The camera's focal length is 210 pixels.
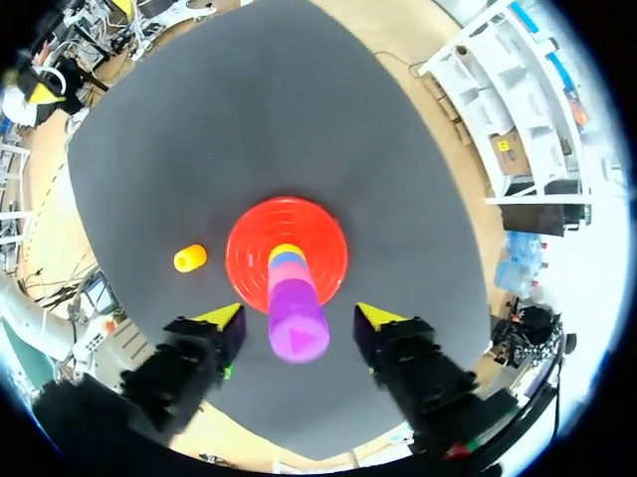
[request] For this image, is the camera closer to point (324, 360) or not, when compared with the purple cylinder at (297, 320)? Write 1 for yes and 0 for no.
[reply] 0
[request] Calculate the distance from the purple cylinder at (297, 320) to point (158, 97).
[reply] 412 mm
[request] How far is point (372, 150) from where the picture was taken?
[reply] 300 mm
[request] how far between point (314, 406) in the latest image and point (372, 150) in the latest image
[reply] 503 mm
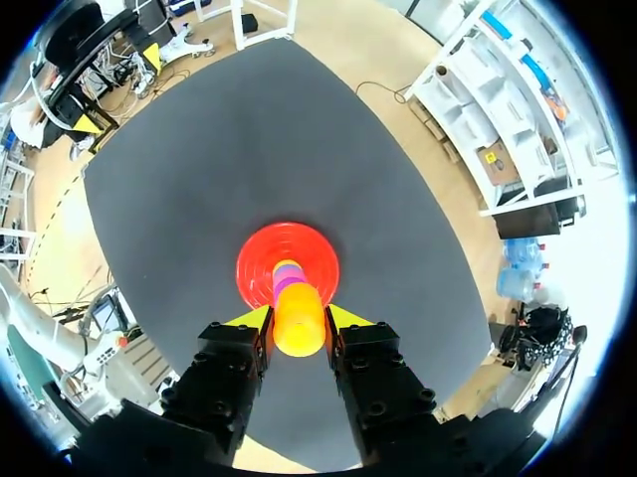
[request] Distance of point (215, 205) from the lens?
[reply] 344 mm
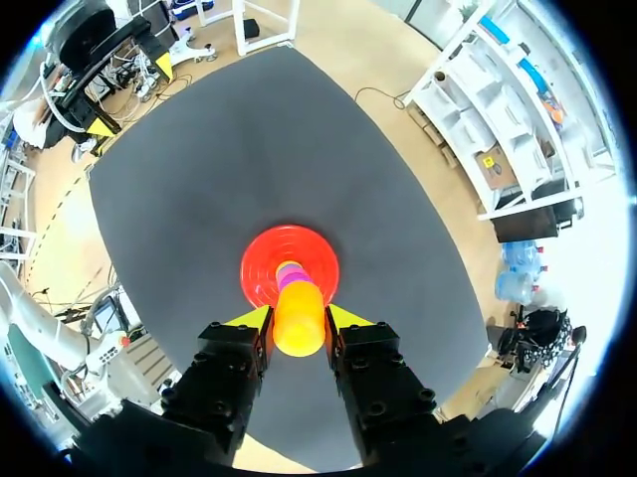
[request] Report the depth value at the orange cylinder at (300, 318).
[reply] 99 mm
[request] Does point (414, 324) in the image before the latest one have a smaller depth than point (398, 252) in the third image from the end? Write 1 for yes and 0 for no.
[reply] 0
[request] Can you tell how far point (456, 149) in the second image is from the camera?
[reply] 1160 mm
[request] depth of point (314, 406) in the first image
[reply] 331 mm
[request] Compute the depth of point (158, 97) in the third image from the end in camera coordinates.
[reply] 246 mm
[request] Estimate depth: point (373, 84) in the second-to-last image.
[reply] 1194 mm
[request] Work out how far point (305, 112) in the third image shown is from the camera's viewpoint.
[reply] 401 mm
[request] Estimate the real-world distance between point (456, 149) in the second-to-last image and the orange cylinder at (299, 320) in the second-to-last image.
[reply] 1663 mm
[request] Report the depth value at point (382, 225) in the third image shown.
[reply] 397 mm
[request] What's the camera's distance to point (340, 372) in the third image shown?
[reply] 71 mm
